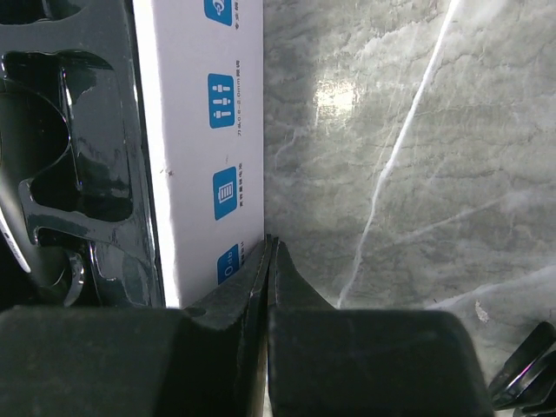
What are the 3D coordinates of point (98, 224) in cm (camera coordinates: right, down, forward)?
(-6.2, 0.6, 11.4)

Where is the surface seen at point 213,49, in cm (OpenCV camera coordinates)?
(-2.1, -4.6, 9.9)

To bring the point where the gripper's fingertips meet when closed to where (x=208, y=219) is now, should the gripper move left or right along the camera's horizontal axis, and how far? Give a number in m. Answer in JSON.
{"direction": "left", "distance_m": 0.019}

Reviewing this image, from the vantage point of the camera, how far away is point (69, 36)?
96 mm

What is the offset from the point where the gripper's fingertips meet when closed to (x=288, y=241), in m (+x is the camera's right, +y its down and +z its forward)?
(0.007, -0.003, 0.000)

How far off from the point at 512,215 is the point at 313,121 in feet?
0.25

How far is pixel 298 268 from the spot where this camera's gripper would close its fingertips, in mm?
14

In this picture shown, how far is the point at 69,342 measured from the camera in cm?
3.2

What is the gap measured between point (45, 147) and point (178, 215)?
7.9 centimetres

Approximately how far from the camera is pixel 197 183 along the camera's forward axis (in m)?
0.10

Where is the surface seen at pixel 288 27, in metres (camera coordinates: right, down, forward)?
(0.001, -0.065, 0.124)

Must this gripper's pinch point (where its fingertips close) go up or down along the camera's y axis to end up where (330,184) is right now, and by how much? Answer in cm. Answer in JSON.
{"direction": "up", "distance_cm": 2.7}

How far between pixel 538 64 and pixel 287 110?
0.264ft

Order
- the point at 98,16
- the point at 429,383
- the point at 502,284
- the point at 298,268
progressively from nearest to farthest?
the point at 429,383 → the point at 98,16 → the point at 502,284 → the point at 298,268

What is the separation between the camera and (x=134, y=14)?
3.21 inches

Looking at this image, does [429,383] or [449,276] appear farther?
[449,276]

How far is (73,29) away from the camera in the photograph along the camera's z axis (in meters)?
0.10

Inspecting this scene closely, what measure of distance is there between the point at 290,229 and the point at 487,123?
8.2 centimetres

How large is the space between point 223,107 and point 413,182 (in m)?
0.07

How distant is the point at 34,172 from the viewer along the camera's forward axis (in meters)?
0.13

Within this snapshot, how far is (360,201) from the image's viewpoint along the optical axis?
0.432ft

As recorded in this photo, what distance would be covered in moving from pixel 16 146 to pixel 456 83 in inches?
6.27

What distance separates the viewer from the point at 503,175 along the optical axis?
11.1cm

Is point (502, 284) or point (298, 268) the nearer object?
point (502, 284)

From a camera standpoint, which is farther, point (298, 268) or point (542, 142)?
point (298, 268)

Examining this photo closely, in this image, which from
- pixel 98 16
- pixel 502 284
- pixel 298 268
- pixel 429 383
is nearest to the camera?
pixel 429 383

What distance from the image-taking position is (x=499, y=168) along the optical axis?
0.11 m
